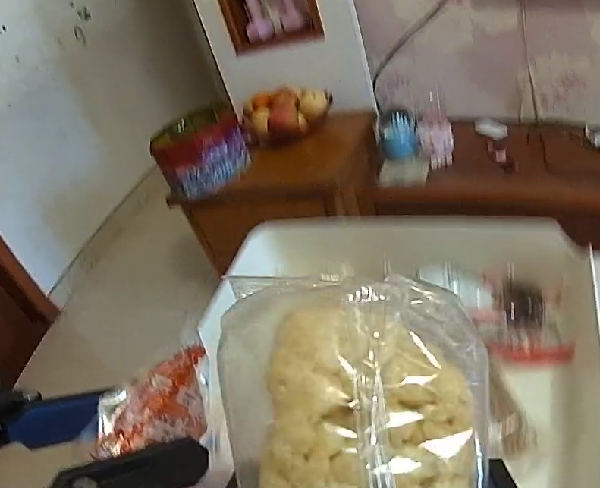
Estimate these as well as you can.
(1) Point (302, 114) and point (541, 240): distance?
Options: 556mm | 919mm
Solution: 919mm
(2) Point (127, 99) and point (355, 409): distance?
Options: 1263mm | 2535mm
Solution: 2535mm
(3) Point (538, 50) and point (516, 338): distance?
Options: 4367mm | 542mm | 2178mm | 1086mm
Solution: 1086mm
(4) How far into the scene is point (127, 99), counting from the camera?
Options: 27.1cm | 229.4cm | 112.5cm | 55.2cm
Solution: 229.4cm
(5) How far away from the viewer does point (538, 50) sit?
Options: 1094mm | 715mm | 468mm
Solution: 1094mm
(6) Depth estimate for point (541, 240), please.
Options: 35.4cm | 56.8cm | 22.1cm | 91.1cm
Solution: 35.4cm
